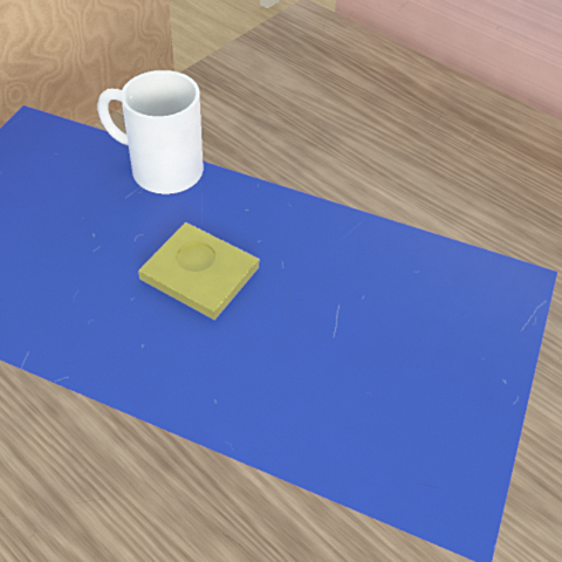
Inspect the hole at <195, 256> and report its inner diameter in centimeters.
3.5
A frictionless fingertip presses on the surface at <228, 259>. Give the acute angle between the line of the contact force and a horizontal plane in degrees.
90
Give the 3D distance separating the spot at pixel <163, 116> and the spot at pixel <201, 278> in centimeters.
14.8
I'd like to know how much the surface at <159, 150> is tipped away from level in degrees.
90
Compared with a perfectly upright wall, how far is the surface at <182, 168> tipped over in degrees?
0
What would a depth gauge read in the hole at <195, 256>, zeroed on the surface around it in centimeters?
0.4
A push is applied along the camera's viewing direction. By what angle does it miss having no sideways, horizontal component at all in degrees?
39
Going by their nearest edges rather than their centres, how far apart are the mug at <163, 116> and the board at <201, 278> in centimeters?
5.2
